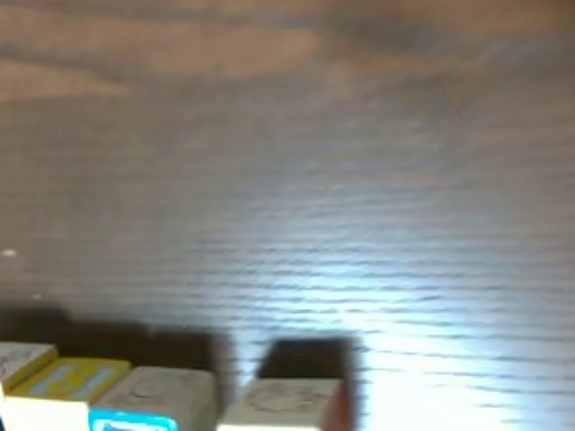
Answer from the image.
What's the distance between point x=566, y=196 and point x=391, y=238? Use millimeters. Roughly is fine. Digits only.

49

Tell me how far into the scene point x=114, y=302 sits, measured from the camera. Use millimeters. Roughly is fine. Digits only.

218

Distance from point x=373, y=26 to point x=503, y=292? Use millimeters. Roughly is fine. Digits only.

83

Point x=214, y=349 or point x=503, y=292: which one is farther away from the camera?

point x=214, y=349

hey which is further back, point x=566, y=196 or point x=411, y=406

point x=411, y=406

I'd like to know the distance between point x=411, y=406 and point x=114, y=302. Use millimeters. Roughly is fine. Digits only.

104

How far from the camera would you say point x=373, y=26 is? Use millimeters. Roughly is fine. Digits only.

175

